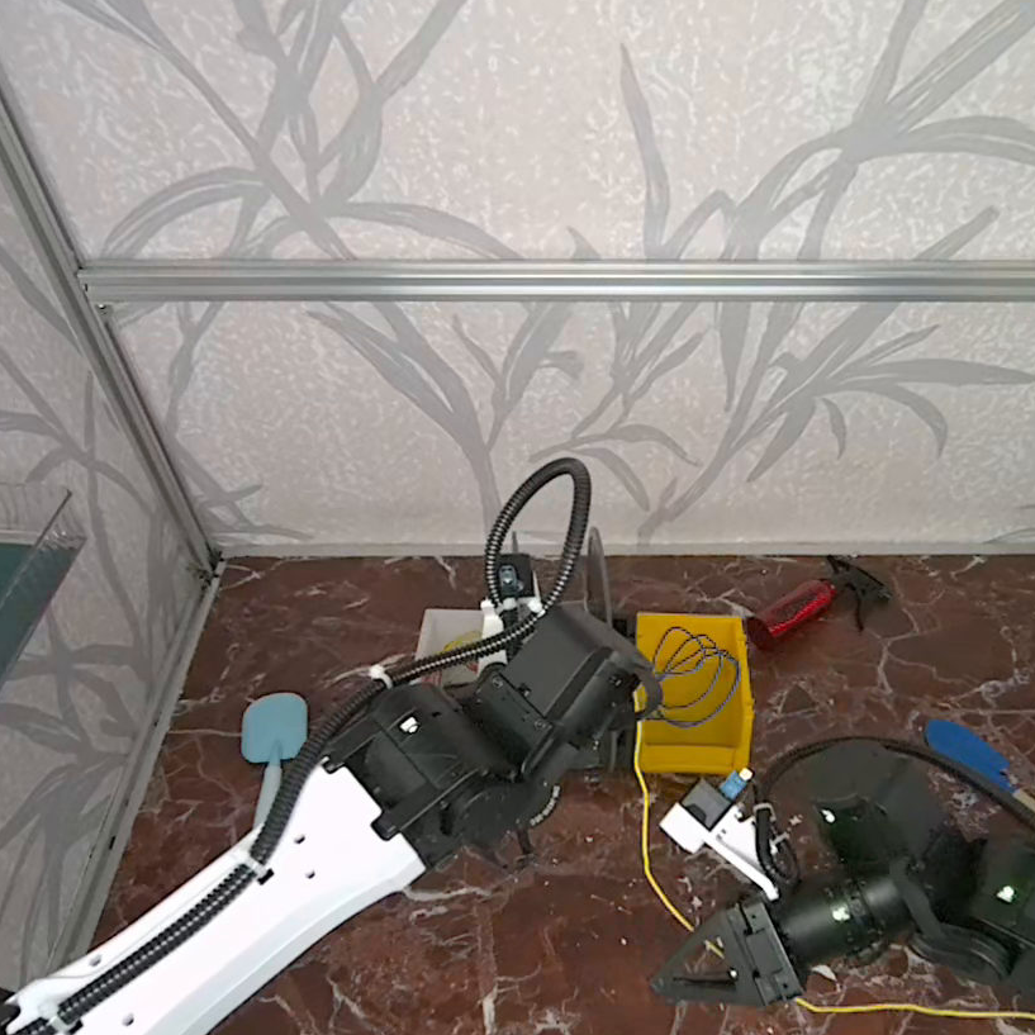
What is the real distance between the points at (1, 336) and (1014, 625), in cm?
115.0
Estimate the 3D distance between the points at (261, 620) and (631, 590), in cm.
46.7
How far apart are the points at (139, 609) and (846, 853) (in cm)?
92.3
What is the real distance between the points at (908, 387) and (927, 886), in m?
0.72
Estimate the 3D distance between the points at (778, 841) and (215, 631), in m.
0.81
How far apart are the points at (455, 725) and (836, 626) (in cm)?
78.7
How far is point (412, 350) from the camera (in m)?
1.05
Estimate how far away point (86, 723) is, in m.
1.02
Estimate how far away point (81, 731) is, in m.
1.01
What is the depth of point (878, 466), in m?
1.19
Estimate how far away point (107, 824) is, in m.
1.04
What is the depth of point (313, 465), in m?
1.18
